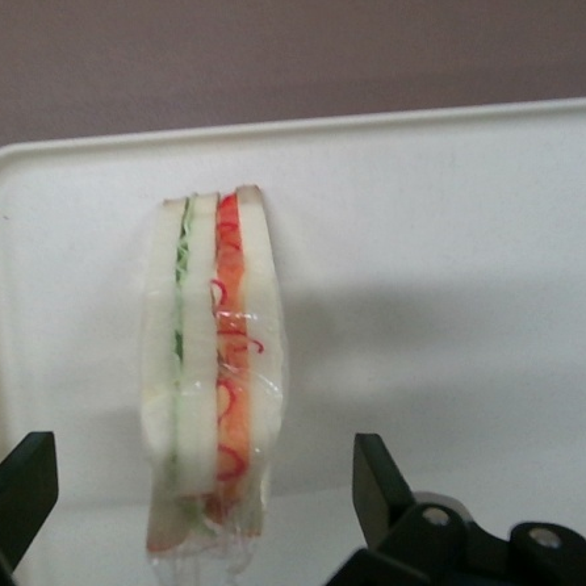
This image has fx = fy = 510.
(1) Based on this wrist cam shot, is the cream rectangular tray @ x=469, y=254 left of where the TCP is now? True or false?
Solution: false
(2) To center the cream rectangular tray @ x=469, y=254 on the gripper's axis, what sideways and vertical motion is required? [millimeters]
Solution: right: 122mm and up: 49mm
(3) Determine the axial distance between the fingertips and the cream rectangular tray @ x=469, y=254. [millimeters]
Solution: about 95mm
